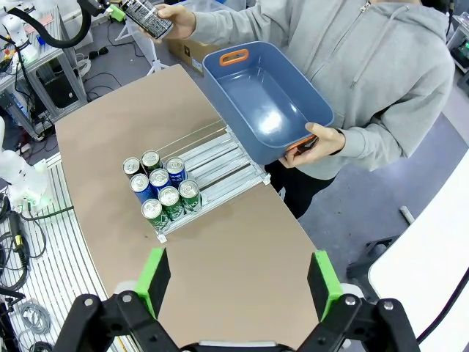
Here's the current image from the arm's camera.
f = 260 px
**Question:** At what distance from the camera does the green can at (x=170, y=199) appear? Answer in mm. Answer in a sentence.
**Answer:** From the lens, the green can at (x=170, y=199) is about 635 millimetres away.

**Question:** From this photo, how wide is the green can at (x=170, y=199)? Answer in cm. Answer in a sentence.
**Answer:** A gripper closing on the green can at (x=170, y=199) needs an opening of about 4.8 centimetres.

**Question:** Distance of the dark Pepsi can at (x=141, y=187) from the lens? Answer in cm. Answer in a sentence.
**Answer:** The estimated depth of the dark Pepsi can at (x=141, y=187) from the camera is 64.3 centimetres.

